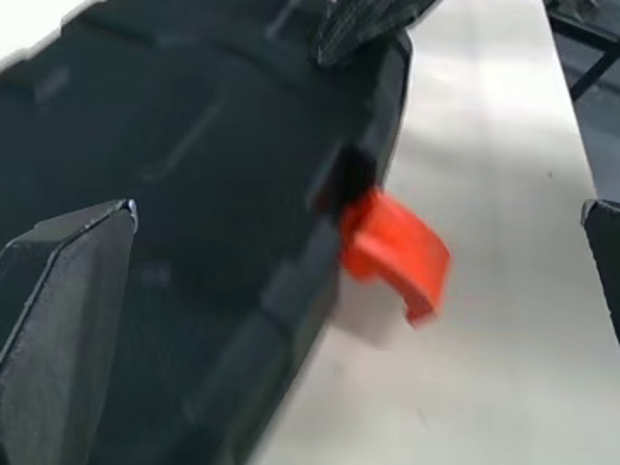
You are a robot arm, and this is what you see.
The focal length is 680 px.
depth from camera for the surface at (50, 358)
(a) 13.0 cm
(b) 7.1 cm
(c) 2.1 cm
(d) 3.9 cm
(b) 7.1 cm
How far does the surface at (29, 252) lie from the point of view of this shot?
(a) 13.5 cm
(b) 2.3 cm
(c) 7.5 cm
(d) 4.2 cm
(c) 7.5 cm
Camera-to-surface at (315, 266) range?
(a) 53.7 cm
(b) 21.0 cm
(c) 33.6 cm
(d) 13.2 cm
(b) 21.0 cm
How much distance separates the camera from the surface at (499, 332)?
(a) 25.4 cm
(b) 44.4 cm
(a) 25.4 cm
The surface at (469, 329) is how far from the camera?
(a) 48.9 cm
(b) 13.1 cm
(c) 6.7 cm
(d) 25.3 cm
(d) 25.3 cm
